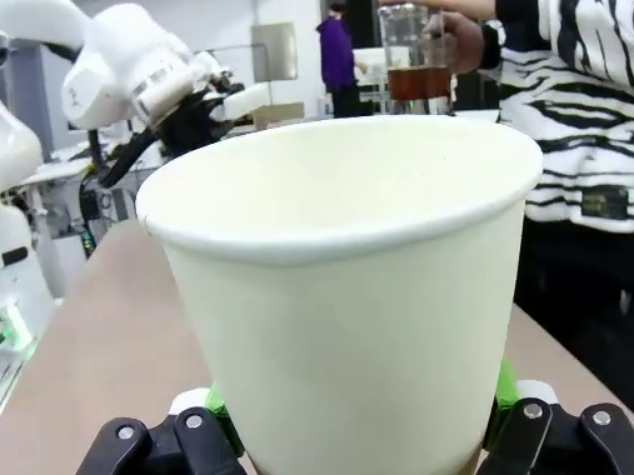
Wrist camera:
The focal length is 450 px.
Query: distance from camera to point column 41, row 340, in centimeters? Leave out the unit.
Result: 52.0
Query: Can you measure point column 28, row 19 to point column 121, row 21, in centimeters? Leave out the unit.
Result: 20.3
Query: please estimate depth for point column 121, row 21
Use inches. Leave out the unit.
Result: 20.0
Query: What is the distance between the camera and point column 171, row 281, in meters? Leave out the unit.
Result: 0.652
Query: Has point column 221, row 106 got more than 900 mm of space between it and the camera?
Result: nope
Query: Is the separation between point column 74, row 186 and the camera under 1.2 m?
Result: nope
